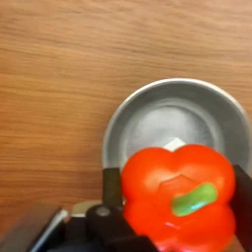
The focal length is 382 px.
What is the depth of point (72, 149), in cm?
36.1
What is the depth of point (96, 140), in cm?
36.0
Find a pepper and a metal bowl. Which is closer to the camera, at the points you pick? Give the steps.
Pepper: pixel (154, 223), depth ≈ 14.9 cm
Metal bowl: pixel (121, 124), depth ≈ 31.9 cm
Comparison: 14.9 < 31.9
Closer: pepper
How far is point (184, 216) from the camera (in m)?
0.148
